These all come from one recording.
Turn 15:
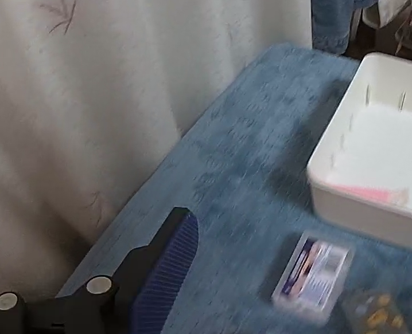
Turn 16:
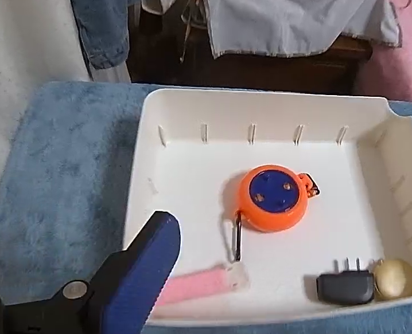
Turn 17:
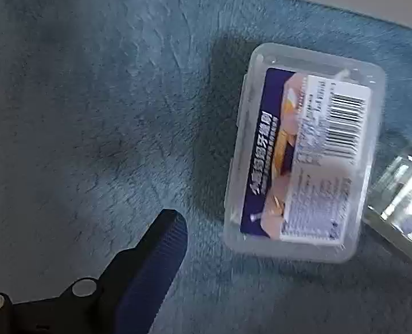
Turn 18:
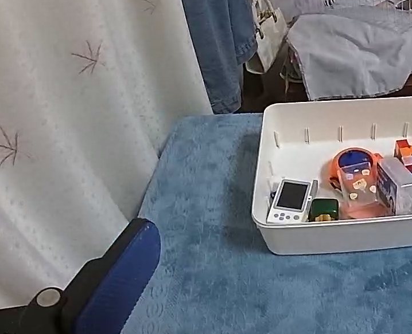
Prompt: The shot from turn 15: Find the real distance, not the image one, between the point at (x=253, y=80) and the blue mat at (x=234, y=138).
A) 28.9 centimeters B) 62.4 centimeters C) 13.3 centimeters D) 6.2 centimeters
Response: C

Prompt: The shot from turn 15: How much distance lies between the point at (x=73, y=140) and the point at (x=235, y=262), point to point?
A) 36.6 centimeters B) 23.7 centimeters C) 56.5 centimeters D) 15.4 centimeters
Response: B

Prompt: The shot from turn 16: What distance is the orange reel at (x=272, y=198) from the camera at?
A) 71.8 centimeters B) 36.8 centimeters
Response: B

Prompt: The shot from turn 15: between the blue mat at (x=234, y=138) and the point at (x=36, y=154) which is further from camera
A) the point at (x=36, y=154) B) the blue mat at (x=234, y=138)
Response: B

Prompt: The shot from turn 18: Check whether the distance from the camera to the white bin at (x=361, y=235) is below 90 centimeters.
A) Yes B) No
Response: A

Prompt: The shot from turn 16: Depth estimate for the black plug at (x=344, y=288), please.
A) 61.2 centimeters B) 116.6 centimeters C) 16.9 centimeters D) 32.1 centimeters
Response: D

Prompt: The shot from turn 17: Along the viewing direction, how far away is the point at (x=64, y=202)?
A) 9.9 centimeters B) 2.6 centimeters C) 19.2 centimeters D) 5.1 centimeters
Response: C

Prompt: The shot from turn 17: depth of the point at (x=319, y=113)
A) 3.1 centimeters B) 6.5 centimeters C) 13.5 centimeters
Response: C

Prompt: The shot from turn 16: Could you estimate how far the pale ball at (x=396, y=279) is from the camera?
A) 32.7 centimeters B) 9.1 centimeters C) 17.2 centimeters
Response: A

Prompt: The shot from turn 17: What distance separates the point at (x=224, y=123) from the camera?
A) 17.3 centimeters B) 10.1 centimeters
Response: A

